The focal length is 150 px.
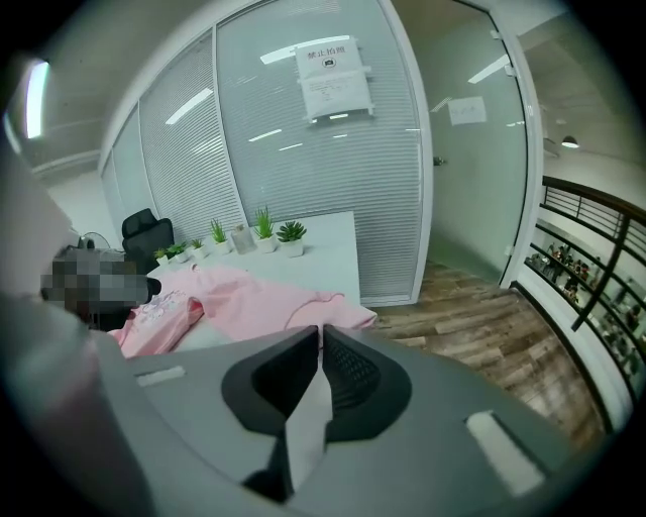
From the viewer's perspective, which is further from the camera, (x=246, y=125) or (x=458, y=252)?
(x=458, y=252)

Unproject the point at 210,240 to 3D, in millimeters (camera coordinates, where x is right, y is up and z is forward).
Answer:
(-682, 71, 797)

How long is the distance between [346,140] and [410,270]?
2.855 ft

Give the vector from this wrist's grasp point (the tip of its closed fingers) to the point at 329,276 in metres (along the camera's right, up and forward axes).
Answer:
(0.019, 0.008, 0.182)

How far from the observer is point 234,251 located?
52.6cm

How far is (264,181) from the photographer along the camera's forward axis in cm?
81.5

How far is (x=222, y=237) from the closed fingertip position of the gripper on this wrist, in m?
0.556

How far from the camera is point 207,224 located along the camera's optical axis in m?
1.002

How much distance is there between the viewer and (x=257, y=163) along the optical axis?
2.522 feet

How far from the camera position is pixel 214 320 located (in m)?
0.213

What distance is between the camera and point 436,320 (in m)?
0.874

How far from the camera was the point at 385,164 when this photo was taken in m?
0.687

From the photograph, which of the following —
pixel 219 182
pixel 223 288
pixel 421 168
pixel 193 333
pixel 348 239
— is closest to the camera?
pixel 193 333

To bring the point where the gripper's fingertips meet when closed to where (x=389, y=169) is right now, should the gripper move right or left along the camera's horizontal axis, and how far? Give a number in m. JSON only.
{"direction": "right", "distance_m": 0.345}

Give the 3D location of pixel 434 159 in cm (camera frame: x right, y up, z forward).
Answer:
(97.6, 82.3, 104.1)

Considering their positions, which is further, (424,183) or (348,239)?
(424,183)

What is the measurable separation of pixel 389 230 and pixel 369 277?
1.134 feet

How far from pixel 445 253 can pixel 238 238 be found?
1.715 meters

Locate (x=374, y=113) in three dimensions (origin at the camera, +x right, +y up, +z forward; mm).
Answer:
(254, 686, 576)

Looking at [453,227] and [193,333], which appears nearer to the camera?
[193,333]

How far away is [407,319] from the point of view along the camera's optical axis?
37.55 inches

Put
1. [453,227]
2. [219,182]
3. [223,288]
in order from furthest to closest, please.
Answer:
[453,227] > [219,182] > [223,288]

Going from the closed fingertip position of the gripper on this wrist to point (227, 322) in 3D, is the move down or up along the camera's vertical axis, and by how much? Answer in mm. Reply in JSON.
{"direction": "down", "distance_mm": 58}

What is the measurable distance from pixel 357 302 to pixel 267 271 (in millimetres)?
229

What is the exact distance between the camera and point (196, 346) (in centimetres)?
17.1

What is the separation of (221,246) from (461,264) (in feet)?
6.052

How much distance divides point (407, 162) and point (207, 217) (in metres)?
1.358
